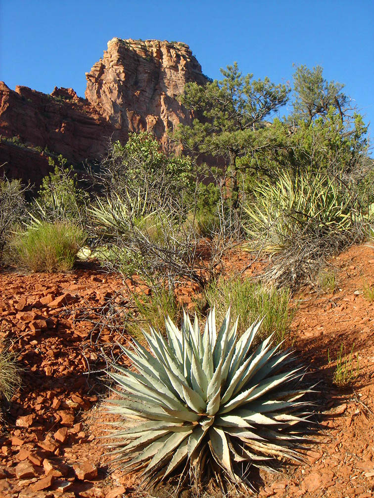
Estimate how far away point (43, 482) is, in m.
2.660
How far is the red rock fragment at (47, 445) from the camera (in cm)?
317.4
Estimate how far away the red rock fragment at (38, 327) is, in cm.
446.9
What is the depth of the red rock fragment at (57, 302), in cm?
510.9
